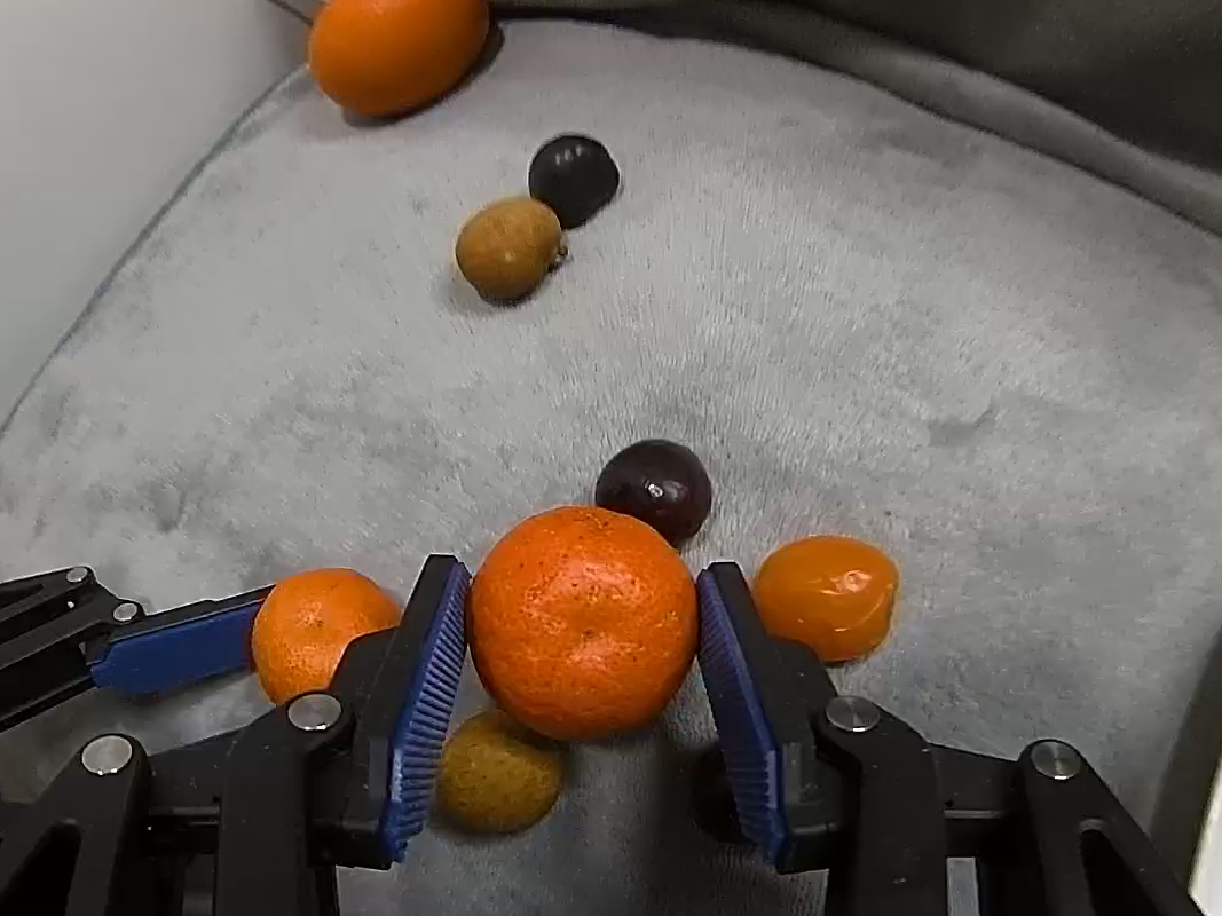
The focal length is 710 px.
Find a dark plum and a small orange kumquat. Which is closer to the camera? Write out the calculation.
Dark plum: at (574, 178), depth ~ 19.5 cm
Small orange kumquat: at (827, 599), depth ~ 11.7 cm
Comparison: 11.7 < 19.5
Closer: small orange kumquat
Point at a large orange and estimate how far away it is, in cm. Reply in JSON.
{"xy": [397, 32], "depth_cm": 23.3}
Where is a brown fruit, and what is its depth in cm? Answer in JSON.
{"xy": [501, 771], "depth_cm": 11.8}
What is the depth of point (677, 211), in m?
0.193
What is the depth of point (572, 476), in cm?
16.4
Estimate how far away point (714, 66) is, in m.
0.219
